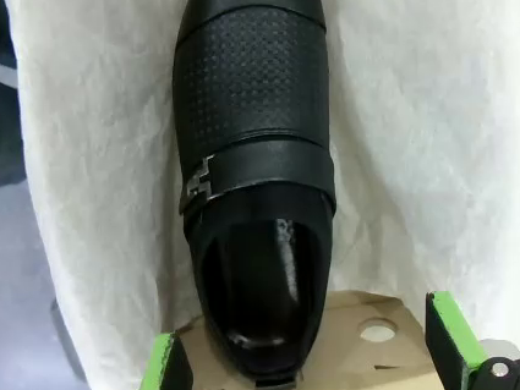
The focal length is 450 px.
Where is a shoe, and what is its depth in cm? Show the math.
Location: (250, 66)
Endpoints: (179, 153), (327, 146)
Apparent span = √((327 − 179)² + (153 − 146)²) = 148 px
True span ≈ 7.5 cm
Distance from the camera = focal length × true span / apparent span = 450 × 7.5 / 148 = 22.8 cm
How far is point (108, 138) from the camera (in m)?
0.198
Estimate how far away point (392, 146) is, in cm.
23.0
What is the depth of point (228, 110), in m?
0.209
